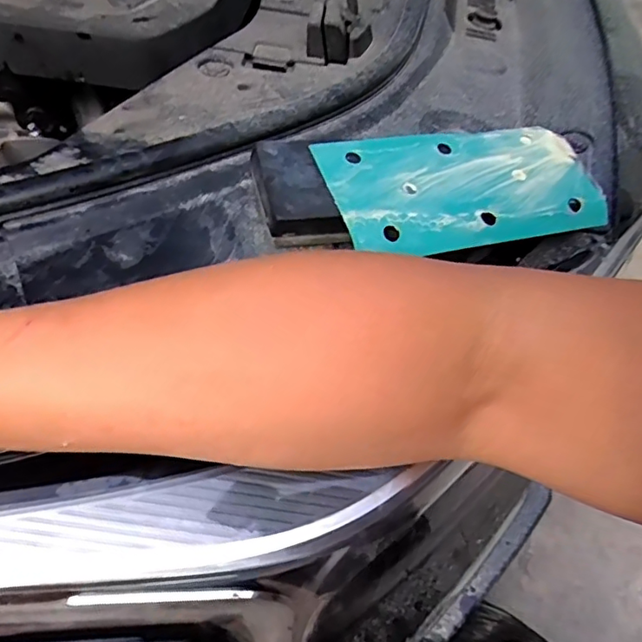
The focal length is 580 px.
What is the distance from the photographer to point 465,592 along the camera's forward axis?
708mm

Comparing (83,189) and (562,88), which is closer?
(83,189)

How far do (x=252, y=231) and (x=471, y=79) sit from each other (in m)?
0.28

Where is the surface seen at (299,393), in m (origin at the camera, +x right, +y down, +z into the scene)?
(-0.008, 0.027, 0.214)

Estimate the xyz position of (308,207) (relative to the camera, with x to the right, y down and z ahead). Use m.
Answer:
(-0.007, -0.064, 0.326)

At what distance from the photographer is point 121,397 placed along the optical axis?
0.21 m

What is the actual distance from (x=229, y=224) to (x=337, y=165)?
0.07 metres

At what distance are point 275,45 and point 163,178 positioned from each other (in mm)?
200

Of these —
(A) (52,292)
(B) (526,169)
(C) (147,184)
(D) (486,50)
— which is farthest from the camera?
(D) (486,50)

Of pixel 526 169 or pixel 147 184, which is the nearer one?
pixel 147 184

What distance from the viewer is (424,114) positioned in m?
0.45

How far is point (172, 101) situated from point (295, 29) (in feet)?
0.54

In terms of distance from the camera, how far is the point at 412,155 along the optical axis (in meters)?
0.37

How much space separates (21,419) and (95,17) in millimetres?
356

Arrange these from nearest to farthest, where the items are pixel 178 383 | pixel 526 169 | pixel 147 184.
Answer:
pixel 178 383
pixel 147 184
pixel 526 169

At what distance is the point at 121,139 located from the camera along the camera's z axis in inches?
14.50

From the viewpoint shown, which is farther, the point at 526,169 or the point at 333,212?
the point at 526,169

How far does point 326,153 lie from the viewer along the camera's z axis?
1.159 ft

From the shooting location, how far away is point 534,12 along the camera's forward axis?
0.56 metres

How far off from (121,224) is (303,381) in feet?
0.58

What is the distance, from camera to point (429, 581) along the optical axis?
0.56 metres

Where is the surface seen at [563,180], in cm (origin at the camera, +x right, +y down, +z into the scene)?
(16.1, -9.3, 38.1)

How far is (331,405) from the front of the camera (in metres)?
0.22
